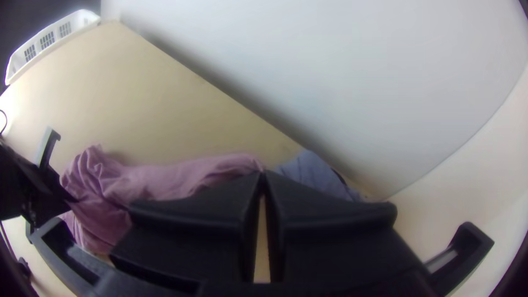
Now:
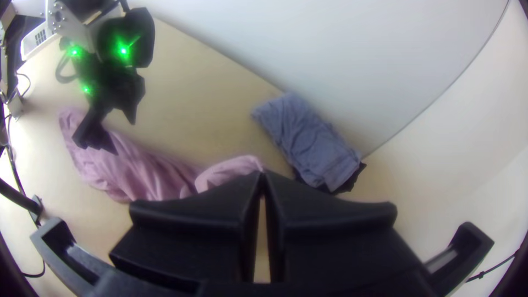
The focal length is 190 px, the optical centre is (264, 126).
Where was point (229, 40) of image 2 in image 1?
[233, 66]
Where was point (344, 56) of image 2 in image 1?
[375, 94]
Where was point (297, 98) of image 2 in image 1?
[319, 159]
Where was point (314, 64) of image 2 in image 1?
[337, 101]
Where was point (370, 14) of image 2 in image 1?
[411, 43]
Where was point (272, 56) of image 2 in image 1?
[286, 89]
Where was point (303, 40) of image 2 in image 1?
[326, 72]
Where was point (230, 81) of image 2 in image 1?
[232, 132]
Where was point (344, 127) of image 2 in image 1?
[364, 171]
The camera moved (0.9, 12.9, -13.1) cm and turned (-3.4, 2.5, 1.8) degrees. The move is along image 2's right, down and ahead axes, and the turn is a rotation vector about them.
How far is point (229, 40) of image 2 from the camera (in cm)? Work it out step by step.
Match in image 1: (233, 66)
Lens distortion: too large to triangulate
Depth by eye ≈ 78.1 cm
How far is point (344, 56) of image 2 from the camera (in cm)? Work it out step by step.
Match in image 1: (375, 94)
Lens distortion: too large to triangulate
Depth by eye ≈ 64.7 cm
